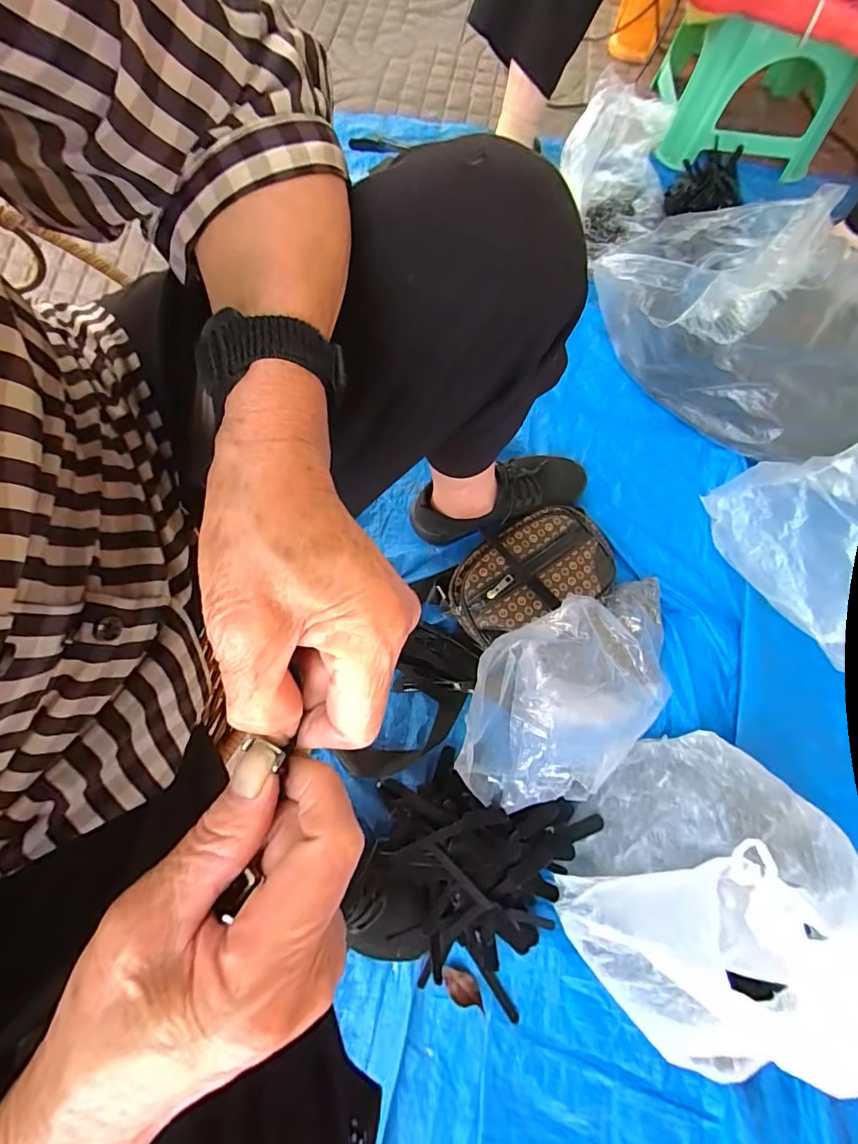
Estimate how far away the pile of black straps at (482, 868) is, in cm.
54.2
